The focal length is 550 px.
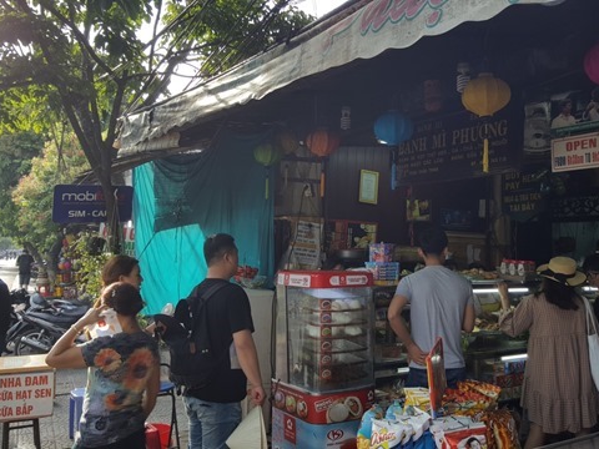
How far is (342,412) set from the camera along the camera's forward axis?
4355 millimetres

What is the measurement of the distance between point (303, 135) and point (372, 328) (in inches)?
114

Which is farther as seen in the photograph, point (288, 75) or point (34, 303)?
point (34, 303)

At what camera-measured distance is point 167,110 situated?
256 inches

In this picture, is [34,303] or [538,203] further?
[34,303]

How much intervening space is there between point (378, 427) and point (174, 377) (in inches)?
56.7

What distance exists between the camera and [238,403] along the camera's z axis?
3821 mm

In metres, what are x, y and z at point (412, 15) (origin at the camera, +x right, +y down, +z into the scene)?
(0.59, -1.09, 2.85)

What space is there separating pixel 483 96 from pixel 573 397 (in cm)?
242

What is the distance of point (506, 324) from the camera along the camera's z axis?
4.47 m

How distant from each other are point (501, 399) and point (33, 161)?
20.8 meters

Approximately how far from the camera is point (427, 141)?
589cm

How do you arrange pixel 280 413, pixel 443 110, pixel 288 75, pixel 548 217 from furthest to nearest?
pixel 548 217
pixel 443 110
pixel 280 413
pixel 288 75

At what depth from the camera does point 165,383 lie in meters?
5.29

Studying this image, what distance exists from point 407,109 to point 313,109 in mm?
1098

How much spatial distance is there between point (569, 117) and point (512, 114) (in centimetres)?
55

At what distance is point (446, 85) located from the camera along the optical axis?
5.19 metres

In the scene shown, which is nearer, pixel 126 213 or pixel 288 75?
pixel 288 75

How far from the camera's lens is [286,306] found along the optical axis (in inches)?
193

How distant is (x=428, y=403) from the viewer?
10.6ft

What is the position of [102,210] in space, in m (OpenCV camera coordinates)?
(-3.19, -0.23, 9.20)

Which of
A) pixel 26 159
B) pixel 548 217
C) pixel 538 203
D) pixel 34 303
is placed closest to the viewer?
pixel 538 203

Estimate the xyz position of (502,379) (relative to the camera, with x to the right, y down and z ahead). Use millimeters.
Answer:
(1923, 1473, 5149)
